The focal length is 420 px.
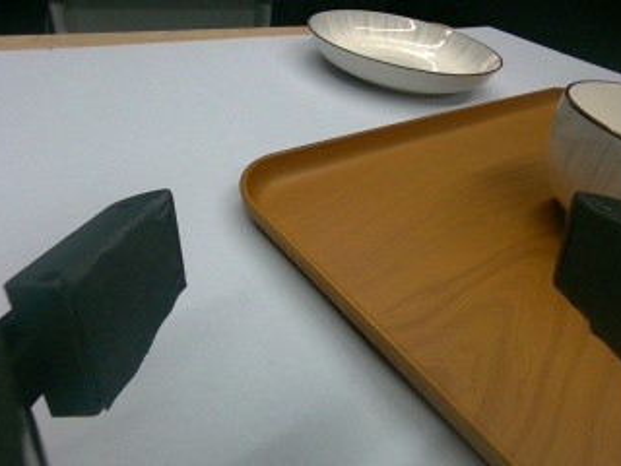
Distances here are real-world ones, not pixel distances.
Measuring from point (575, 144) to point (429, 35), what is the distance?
310 millimetres

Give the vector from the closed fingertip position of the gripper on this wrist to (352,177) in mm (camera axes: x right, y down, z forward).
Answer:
(11, -26, 126)

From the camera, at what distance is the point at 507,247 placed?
0.657 feet

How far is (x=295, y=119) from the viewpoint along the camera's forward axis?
29.1 cm

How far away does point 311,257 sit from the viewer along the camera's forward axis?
16.3 centimetres

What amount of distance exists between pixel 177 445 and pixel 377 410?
59 mm

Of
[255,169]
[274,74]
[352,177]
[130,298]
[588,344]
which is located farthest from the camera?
[274,74]

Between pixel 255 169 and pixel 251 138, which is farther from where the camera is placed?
pixel 251 138

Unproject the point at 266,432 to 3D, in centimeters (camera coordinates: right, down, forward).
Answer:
(-1.2, 5.8, 12.3)

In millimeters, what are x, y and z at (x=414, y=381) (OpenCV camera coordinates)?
(33, 47, 131)

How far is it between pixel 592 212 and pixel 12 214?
0.204 m

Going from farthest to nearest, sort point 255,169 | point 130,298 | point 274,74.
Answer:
point 274,74
point 255,169
point 130,298

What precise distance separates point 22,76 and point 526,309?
32.8 cm

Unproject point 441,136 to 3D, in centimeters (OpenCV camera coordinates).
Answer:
(9.3, -6.8, 29.2)

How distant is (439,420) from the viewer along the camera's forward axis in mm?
130

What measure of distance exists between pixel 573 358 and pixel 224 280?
0.448 ft

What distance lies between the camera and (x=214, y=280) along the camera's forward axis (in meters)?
0.166

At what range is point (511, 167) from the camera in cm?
26.8

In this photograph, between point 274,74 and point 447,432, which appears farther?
point 274,74

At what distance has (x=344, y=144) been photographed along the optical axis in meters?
0.247

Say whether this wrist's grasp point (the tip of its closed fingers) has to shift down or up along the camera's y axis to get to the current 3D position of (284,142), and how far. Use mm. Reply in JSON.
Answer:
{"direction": "up", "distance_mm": 51}

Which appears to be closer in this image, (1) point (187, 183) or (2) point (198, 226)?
(2) point (198, 226)

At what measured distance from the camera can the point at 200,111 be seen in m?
0.279

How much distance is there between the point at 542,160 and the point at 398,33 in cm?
23.7

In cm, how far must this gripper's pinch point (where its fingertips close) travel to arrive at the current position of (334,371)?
6.1

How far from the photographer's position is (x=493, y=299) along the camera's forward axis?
17.1cm

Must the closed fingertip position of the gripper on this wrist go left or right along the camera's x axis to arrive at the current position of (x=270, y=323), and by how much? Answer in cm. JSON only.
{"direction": "left", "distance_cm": 2.6}
